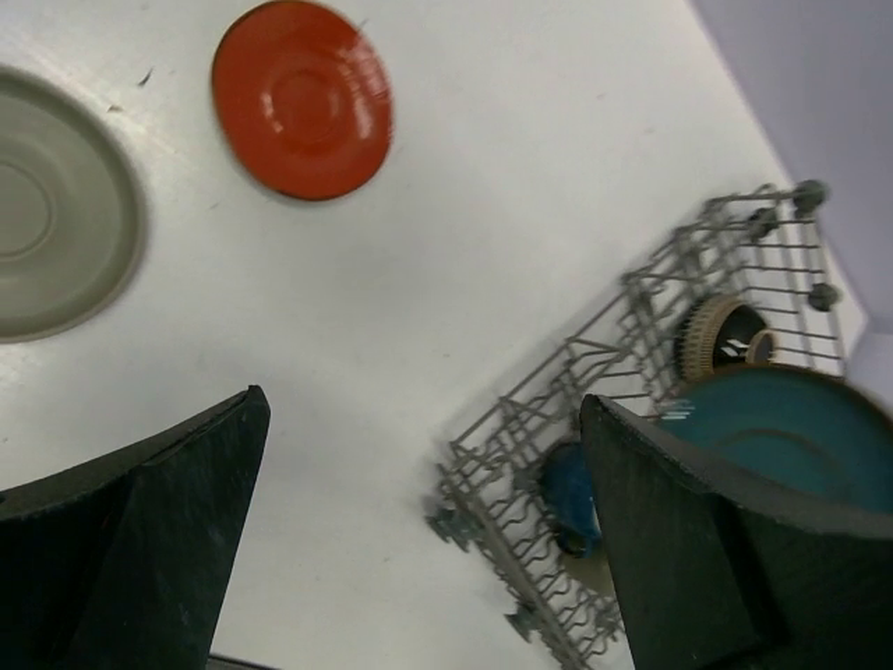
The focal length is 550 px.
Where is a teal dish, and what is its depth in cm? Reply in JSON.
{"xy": [801, 429], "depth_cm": 30.1}
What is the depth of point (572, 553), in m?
0.52
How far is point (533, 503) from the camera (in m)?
0.53
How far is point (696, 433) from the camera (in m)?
0.32
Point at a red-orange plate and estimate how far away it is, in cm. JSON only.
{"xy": [299, 83], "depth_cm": 34.9}
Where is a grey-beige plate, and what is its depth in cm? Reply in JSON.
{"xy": [73, 217], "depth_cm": 30.7}
